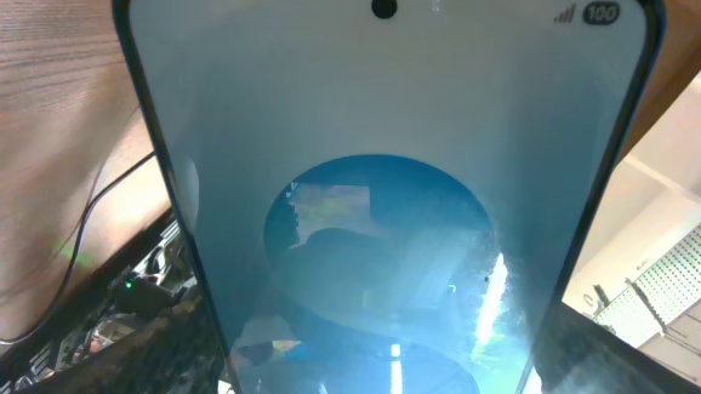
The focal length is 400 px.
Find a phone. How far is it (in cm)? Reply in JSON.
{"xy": [389, 101], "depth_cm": 6.0}
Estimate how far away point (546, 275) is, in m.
0.076
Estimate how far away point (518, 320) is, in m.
0.082
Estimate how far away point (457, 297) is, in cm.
8.0
